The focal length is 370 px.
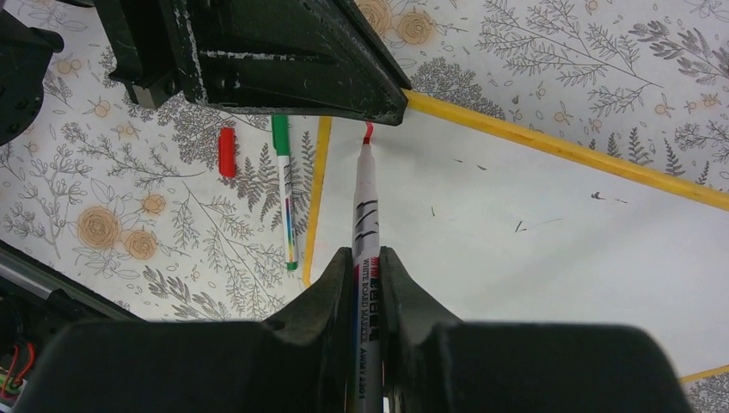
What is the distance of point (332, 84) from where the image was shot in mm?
145

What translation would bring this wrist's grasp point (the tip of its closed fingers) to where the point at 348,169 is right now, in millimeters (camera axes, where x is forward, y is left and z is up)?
(43, 9, 40)

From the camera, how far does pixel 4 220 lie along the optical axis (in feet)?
1.095

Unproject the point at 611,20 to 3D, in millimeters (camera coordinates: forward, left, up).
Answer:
(314, -208, 163)

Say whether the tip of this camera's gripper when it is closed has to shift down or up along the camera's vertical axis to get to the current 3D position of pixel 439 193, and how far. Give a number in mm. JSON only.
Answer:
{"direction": "up", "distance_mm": 27}

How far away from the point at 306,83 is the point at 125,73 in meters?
0.063

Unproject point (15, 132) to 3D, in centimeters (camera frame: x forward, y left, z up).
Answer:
(17.8, 17.1, 3.8)

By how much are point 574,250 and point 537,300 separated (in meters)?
0.062

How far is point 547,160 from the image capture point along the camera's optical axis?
0.159 metres

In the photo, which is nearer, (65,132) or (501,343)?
(501,343)

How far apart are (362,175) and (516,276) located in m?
0.136

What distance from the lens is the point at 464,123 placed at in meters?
0.154

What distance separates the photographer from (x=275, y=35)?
13.5 cm

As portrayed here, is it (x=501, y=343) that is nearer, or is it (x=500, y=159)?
(x=501, y=343)

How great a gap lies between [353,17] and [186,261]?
279mm

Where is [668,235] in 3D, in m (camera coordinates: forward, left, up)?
(0.175, -0.143, -0.012)

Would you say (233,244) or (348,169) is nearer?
(348,169)

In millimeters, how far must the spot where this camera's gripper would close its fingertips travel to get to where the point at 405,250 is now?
95

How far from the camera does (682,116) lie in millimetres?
320

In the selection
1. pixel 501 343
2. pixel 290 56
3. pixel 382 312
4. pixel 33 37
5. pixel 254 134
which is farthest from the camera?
pixel 254 134

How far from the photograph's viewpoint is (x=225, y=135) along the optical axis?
0.319 metres

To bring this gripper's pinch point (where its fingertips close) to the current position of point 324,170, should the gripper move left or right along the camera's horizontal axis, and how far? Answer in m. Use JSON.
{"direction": "left", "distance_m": 0.022}

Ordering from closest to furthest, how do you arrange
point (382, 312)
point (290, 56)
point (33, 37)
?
point (382, 312), point (290, 56), point (33, 37)

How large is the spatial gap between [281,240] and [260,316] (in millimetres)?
73

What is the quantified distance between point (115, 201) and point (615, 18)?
1.526 feet

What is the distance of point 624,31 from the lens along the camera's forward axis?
31.5cm

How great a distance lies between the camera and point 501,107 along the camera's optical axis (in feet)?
1.053
